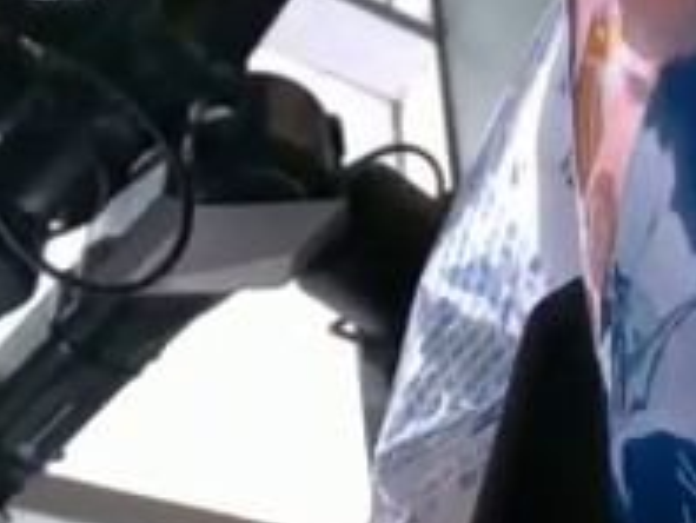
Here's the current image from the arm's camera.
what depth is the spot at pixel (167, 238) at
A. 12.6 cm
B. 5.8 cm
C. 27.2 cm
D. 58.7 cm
D
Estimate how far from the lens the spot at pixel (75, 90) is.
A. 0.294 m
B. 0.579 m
B
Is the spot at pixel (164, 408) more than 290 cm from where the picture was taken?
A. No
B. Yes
A
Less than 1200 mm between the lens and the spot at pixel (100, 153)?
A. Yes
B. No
A
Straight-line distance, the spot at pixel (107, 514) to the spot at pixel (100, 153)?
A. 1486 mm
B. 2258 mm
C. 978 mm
A
